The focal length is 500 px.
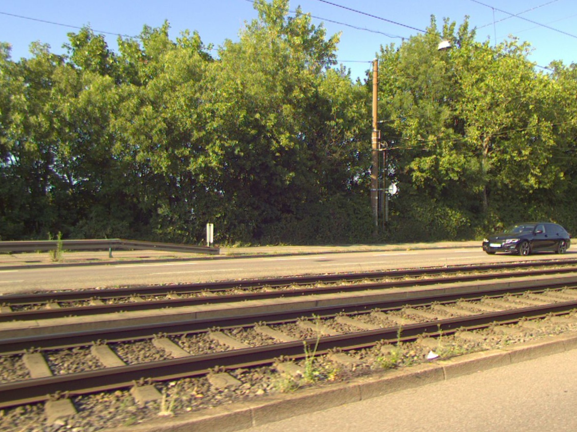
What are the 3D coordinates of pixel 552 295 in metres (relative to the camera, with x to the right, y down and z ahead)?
(4.83, 1.41, 9.41)

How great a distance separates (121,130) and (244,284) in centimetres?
1472

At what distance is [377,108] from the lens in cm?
3574

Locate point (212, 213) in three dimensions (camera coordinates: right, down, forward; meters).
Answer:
(-3.86, -0.14, 25.09)

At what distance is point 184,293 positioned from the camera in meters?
8.90

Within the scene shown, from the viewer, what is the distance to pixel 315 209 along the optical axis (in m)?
30.1

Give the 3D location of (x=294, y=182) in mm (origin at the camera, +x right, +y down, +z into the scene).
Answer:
(302, -1920, 29978)

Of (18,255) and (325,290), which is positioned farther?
(18,255)

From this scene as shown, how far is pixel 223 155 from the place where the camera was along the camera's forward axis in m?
24.4

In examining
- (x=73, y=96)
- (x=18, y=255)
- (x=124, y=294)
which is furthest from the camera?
(x=73, y=96)

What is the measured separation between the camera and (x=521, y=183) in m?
41.4

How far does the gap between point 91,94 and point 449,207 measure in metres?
26.2

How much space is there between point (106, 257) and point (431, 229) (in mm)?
24798

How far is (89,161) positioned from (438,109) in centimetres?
2606

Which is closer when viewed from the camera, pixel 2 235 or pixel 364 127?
pixel 2 235

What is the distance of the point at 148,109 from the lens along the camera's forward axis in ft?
73.6

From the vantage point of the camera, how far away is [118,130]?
22558 mm

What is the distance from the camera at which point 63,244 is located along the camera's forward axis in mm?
17139

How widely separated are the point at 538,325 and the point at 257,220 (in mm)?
24092

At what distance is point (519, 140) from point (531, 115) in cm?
210

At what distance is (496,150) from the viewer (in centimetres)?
4584

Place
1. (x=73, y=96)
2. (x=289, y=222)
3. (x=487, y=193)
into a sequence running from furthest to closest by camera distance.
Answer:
(x=487, y=193) → (x=289, y=222) → (x=73, y=96)

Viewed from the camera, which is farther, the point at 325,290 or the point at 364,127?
the point at 364,127
